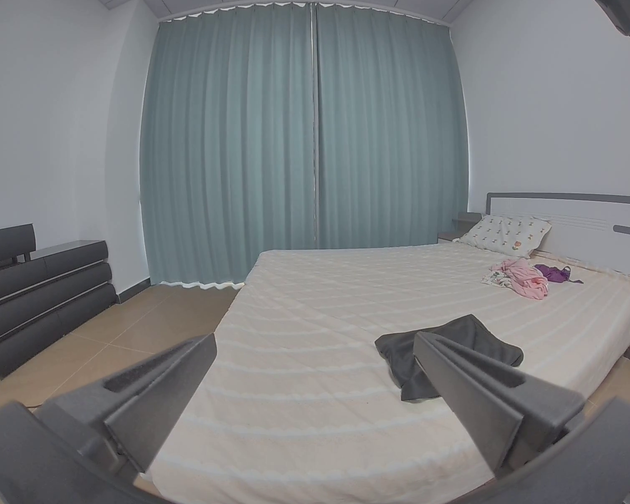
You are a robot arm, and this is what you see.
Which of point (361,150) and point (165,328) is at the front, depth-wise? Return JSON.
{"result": "point (165,328)"}
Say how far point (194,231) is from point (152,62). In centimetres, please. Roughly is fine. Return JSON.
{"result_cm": 186}
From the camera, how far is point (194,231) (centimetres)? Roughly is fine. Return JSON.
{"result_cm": 182}
